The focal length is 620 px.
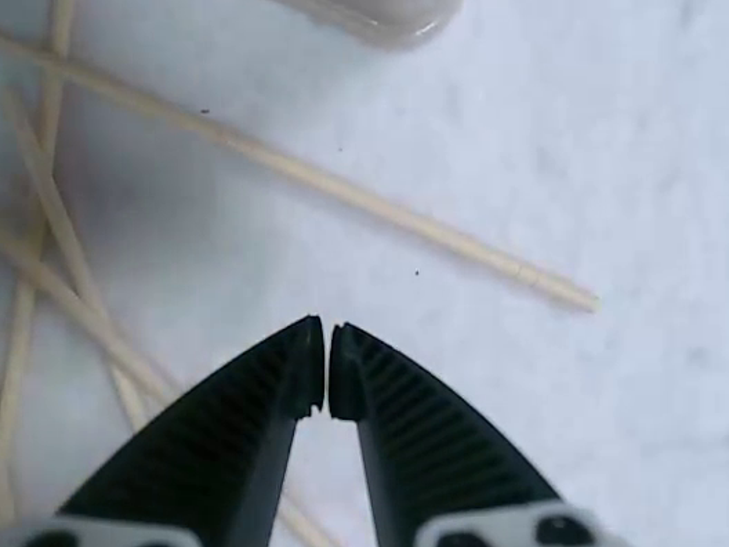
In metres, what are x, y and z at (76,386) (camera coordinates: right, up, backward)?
(-0.087, -0.034, -0.190)

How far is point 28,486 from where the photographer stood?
0.194 metres

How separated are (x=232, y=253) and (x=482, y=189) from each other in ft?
0.247

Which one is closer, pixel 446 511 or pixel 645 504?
pixel 446 511

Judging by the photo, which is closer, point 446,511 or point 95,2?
point 446,511

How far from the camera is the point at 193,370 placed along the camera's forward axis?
0.188 meters

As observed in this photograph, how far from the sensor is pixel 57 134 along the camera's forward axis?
7.20 inches

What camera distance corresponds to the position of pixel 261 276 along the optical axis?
0.604 ft

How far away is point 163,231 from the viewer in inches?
7.25

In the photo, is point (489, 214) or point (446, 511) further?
point (489, 214)

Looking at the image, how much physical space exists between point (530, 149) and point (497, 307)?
0.046 meters

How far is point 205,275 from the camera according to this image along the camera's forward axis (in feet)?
0.606

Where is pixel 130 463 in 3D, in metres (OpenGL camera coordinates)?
(-0.034, -0.028, -0.092)

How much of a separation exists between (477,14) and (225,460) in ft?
0.457

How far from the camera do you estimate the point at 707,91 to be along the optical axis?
17.3cm

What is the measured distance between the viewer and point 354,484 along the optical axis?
0.618ft

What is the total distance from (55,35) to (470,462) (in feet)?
0.549

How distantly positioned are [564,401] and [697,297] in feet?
0.158

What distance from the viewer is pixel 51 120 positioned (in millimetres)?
182

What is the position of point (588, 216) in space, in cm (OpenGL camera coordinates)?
(6.4, 1.6, -17.8)

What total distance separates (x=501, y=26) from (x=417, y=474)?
0.132 m
